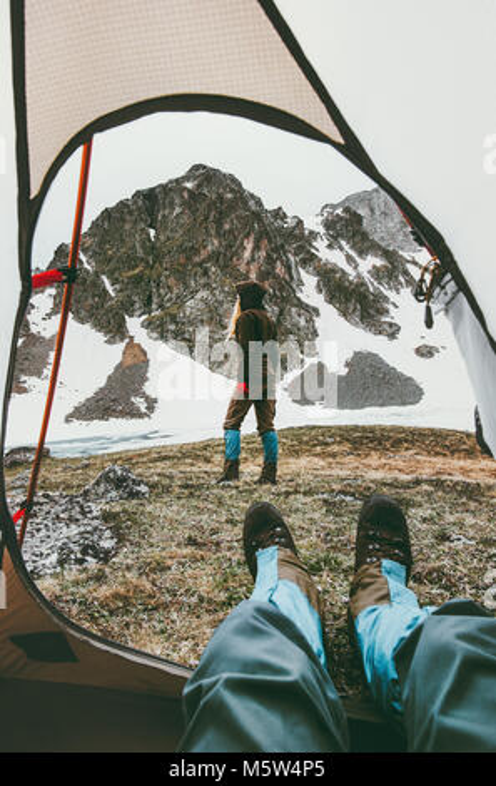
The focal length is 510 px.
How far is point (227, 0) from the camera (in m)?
0.70
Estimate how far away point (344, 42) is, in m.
0.63
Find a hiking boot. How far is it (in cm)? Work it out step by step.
Position in the image: (383, 534)
Edges: (376, 494), (406, 579)
Size in pixels = √((406 − 376)² + (579 − 494)²) = 90 px
True size ≈ 16.0 cm
Depth = focal length × true size / size in pixels = 510 × 16.0 / 90 = 90.7 cm
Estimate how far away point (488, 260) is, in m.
0.61
